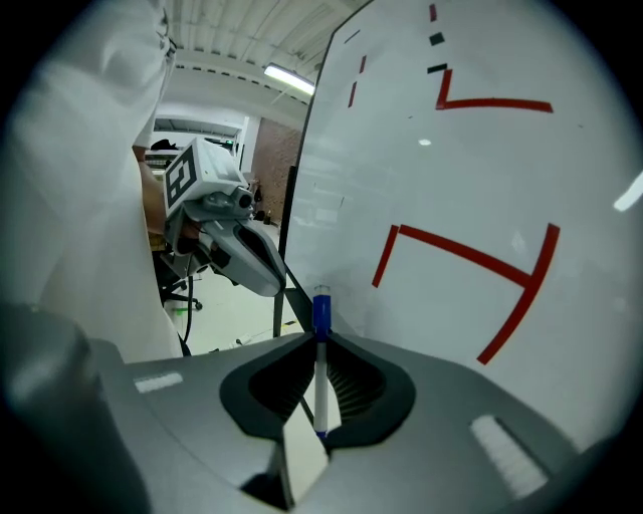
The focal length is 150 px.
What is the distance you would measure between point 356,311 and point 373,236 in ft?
0.374

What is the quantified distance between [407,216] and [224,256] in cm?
19.0

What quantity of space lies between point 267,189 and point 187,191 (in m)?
4.715

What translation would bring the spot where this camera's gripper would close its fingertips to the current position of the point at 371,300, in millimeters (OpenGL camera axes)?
(73, -8, -87)

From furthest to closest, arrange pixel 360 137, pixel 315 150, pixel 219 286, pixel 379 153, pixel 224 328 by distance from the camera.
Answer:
pixel 219 286
pixel 224 328
pixel 315 150
pixel 360 137
pixel 379 153

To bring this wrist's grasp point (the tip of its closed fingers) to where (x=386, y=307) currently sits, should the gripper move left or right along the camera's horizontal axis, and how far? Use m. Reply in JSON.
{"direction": "right", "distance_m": 0.085}

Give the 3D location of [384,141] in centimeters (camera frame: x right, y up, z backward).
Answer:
(8.2, 15.1, -16.3)

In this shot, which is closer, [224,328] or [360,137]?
[360,137]

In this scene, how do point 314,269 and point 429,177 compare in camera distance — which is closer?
point 429,177

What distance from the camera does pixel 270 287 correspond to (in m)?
0.144

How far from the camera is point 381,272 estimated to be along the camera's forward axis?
0.592ft

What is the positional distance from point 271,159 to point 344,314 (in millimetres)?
4986

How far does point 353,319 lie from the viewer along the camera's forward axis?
0.223m

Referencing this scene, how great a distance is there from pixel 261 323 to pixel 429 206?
1.277 metres

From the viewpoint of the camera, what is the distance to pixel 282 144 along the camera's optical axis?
11.668 feet

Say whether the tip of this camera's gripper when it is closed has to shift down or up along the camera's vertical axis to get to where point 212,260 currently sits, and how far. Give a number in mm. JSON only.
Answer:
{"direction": "up", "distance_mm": 48}

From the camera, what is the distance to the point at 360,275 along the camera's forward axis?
212mm

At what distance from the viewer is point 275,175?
3.851 m

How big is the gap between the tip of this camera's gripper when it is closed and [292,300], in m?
0.252

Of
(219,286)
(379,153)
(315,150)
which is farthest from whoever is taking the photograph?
(219,286)

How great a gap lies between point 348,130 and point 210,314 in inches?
56.76

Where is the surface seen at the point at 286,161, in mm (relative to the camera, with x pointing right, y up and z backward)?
(-910, 2438, -3483)

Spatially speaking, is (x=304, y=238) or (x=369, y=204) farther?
(x=304, y=238)

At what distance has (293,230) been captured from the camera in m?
0.432

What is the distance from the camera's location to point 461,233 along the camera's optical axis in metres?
0.103

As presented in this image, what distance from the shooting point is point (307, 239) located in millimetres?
355

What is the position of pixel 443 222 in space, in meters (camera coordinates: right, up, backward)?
(0.112, 0.031, -0.116)
